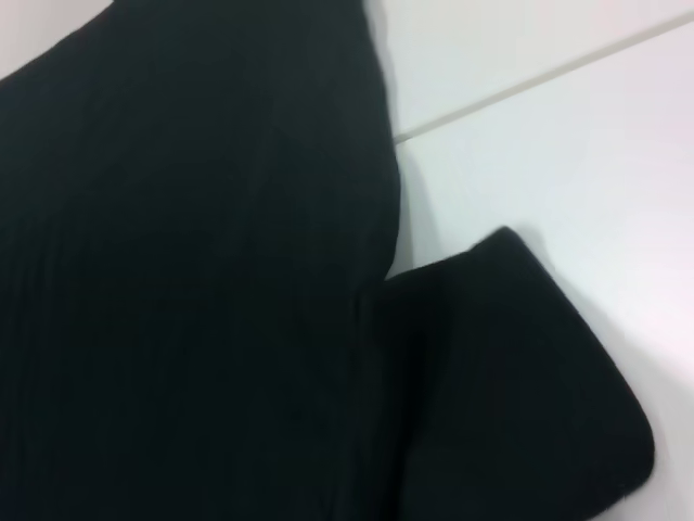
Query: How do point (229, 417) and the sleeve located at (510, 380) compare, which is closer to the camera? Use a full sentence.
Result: In the comparison between point (229, 417) and the sleeve located at (510, 380), the closer to the camera is the sleeve located at (510, 380).
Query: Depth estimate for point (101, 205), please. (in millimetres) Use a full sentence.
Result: The distance between the lens and point (101, 205) is 434 millimetres.
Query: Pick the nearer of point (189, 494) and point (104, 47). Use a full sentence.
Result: Of point (189, 494) and point (104, 47), nearest the camera position is point (189, 494).
